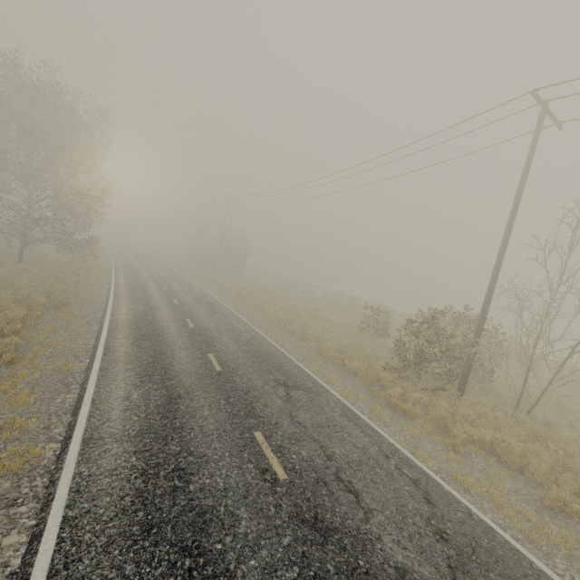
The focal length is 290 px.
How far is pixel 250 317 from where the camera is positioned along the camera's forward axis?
63.0ft

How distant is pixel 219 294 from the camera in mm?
26719

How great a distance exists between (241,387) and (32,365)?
624cm

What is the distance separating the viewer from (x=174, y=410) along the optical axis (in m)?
7.27

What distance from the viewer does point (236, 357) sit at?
11477 millimetres

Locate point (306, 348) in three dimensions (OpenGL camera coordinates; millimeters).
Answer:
(882, -3074, -15250)

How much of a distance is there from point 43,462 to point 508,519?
9.32 meters

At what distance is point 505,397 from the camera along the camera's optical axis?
43.0 feet

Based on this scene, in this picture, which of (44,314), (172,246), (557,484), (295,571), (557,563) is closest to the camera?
(295,571)

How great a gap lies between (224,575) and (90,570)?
1698mm

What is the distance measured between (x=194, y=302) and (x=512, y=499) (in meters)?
18.2

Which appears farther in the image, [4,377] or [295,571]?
[4,377]

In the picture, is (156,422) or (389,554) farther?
(156,422)

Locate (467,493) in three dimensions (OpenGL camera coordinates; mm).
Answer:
(4033, -4631, -6602)

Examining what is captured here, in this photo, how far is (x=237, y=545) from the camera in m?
4.27

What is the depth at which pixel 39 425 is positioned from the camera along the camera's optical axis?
20.3 feet

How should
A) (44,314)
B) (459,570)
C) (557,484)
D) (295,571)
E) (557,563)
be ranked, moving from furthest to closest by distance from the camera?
(44,314)
(557,484)
(557,563)
(459,570)
(295,571)

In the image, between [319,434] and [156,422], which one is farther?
[319,434]

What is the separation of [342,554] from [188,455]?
3264 millimetres

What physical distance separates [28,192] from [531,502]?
3232 centimetres

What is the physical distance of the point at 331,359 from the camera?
14.0 meters

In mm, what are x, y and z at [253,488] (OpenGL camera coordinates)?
(-673, -3647, -5316)

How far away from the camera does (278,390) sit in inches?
370
